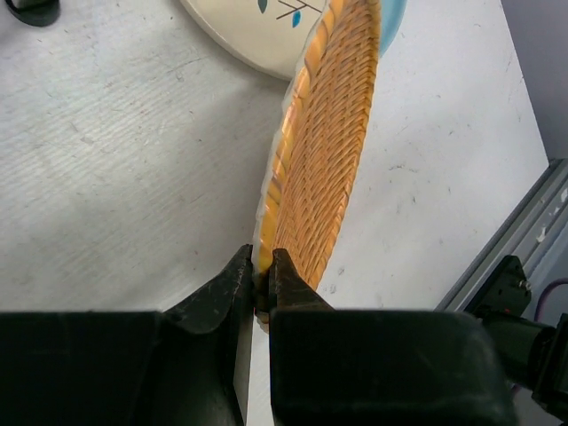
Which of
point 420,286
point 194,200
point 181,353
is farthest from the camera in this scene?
point 420,286

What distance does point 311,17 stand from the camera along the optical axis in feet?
0.795

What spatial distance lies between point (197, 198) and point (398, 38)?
0.223 meters

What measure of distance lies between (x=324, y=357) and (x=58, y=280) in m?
0.194

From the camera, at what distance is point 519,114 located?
1.297 ft

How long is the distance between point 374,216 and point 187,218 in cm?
15.6

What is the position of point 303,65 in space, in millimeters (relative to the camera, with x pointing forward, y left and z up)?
(108, -8, 47)

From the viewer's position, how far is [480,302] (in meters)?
0.365

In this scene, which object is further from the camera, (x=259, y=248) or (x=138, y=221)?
(x=138, y=221)

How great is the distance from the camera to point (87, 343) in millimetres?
33

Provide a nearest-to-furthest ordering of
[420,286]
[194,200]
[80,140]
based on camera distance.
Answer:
[80,140] → [194,200] → [420,286]

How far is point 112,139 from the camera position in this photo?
0.192m

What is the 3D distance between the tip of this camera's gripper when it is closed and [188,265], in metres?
0.085

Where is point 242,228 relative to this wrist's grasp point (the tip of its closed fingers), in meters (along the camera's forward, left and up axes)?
(0.084, 0.018, 0.009)

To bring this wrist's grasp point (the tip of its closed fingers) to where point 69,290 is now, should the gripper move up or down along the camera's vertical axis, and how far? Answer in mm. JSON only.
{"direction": "down", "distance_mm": 23}

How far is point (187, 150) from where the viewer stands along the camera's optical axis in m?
0.213

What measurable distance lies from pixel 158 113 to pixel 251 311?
143 mm

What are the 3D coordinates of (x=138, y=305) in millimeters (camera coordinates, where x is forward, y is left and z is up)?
(203, 82, -52)

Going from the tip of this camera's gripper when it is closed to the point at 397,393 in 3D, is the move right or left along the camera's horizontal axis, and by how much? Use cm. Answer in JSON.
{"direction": "right", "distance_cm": 1.6}

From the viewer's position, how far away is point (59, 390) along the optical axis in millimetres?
30

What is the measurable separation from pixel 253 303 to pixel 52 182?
134 mm

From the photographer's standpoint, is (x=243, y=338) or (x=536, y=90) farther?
(x=536, y=90)

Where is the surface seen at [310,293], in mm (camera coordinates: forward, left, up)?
(93, -9, -20)

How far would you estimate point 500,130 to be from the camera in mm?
377

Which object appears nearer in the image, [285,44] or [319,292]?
[285,44]

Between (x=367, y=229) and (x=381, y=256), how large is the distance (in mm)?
28

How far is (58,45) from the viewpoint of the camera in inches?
7.01
